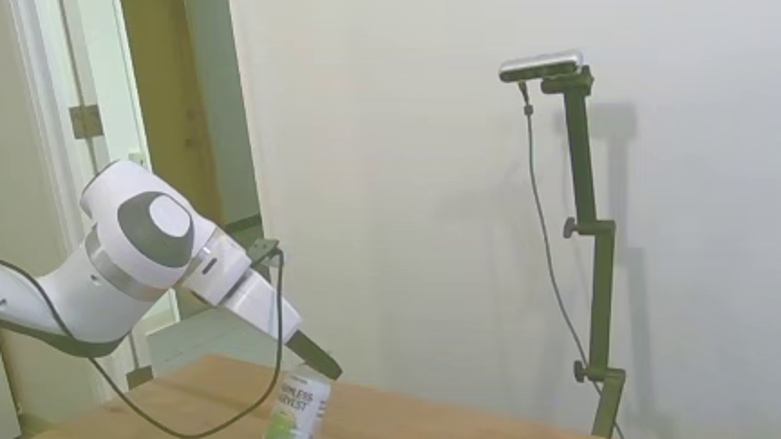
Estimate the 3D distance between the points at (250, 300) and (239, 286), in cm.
2.2
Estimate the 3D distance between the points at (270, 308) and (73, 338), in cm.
19.7
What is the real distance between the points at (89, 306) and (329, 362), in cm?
28.8
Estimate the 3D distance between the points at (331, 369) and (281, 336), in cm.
12.4
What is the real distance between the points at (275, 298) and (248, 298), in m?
0.028
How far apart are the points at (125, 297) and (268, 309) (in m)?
0.144
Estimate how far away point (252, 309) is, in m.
0.735
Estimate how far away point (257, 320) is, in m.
0.736
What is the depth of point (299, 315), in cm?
74.7
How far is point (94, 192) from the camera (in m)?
0.742
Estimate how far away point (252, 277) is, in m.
0.743
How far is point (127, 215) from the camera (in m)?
0.674
